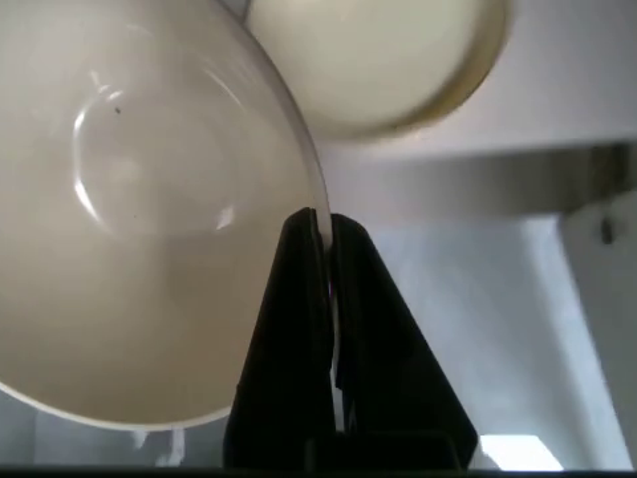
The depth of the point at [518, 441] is 63.4 centimeters.
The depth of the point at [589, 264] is 50.2 centimeters.
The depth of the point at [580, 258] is 52.2 centimeters.
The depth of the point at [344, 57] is 29.8 centimeters.
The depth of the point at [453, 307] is 67.1 centimeters.
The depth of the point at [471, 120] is 28.1 centimeters.
